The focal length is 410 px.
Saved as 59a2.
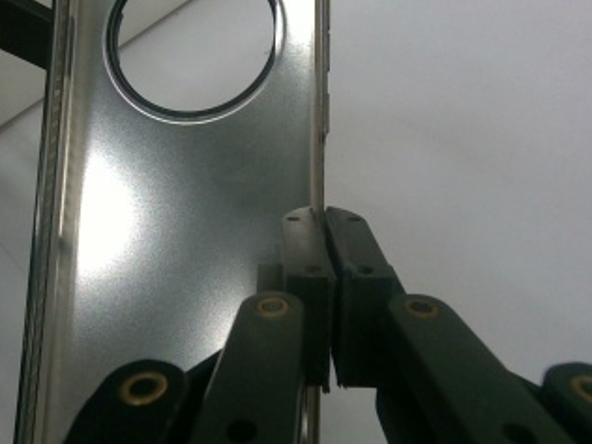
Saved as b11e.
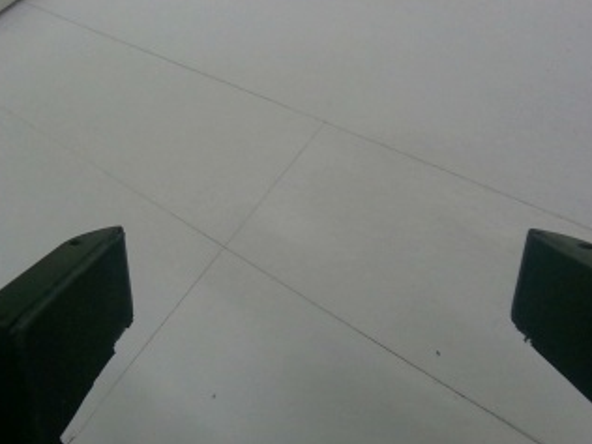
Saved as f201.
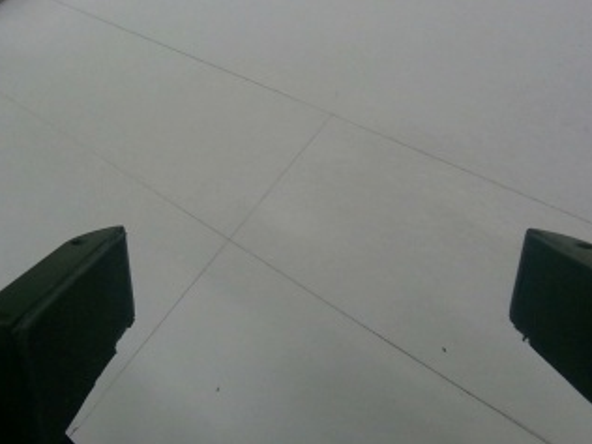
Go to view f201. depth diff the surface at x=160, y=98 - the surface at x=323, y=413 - 3.9 inches
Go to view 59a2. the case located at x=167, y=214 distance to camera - 3.9 inches
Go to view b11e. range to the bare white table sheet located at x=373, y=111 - 9.2 inches
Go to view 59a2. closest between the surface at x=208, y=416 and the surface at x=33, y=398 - the surface at x=208, y=416
